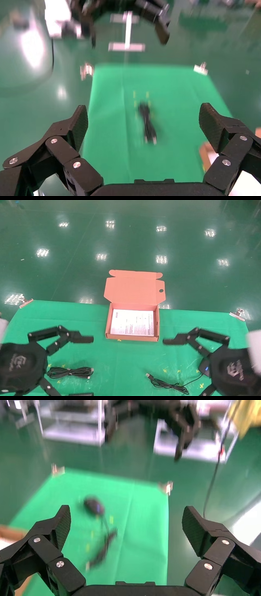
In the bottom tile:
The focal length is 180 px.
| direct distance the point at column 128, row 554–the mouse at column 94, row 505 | 24.2 cm. |
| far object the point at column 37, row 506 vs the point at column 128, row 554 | The point at column 37, row 506. |
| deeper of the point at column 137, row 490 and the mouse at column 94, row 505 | The point at column 137, row 490. |
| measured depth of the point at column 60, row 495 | 76.9 cm. |
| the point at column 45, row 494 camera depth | 76.4 cm. |
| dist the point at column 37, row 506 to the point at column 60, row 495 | 10.8 cm. |
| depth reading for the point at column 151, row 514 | 72.9 cm. |
